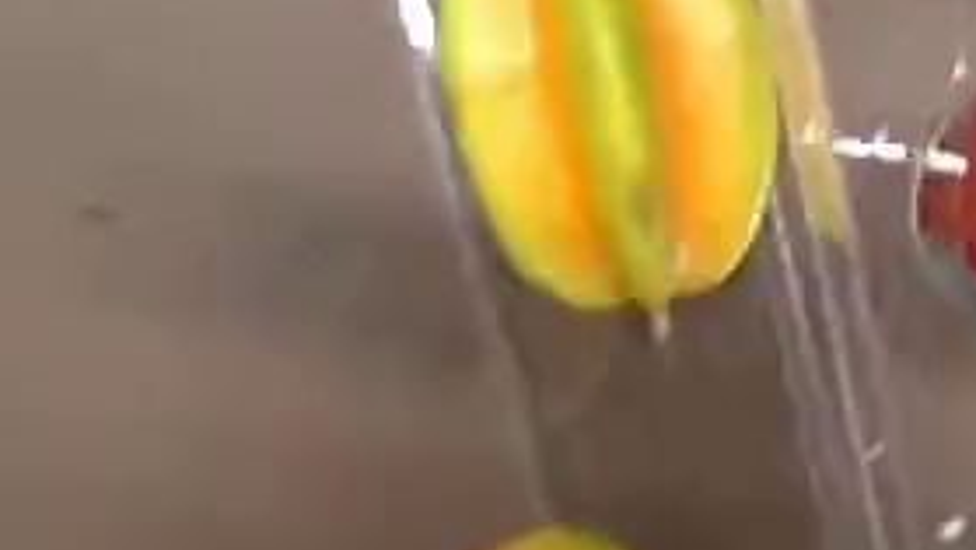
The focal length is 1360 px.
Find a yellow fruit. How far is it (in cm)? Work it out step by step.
Position in the image: (603, 71)
Edges: (448, 104), (760, 42)
Size in the image = √((760 − 448)² + (104 − 42)²) = 318 px
Real size ≈ 6.9 cm
Depth = focal length × real size ÷ size in the image = 1360 × 6.9 ÷ 318 = 29.5 cm
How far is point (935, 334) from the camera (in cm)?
35.9
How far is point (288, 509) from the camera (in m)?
0.355
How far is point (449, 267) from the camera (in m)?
0.347
